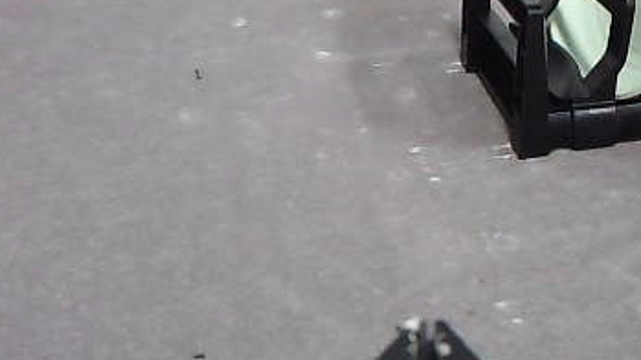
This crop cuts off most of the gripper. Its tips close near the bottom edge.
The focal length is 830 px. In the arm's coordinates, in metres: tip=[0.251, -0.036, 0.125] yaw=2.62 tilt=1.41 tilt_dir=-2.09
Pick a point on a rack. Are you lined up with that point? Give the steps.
Rack: pixel (513, 52)
Spot straight below the gripper: below the image
Error right in the image ≈ 0.045 m
Error up in the image ≈ 0.318 m
Image right, in the arm's axes = (cos(yaw), sin(yaw)) = (cos(2.62), sin(2.62)) = (-0.867, 0.498)
Image up, in the arm's axes = (-sin(yaw), cos(yaw)) = (-0.498, -0.867)
Move = error right × image right + error up × image up = 0.045 × (-0.867, 0.498) + 0.318 × (-0.498, -0.867) = (-0.197, -0.253) m
New position = tip + move = (0.251, -0.036) + (-0.197, -0.253) = (0.054, -0.289) m
Length of the move = √((-0.197)² + (-0.253)²) = 0.321 m
Lined up (within 0.02 m)? 0.321 ≥ 0.02, so no
